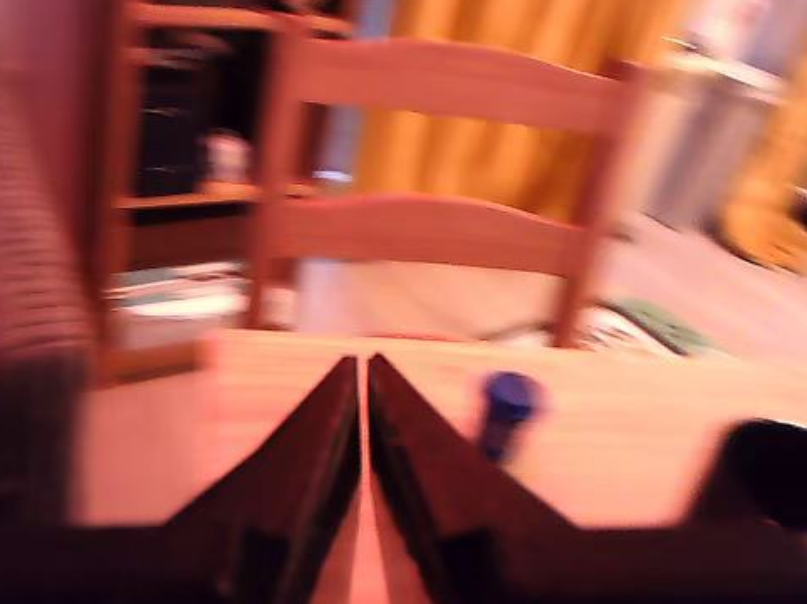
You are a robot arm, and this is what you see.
[INFO] length estimate for the small blue capsule at (510, 411): 4.9 centimetres.
[INFO] the small blue capsule at (510, 411) grip opening: 2.5 centimetres.
[INFO] the small blue capsule at (510, 411) depth (from camera): 39.2 centimetres.
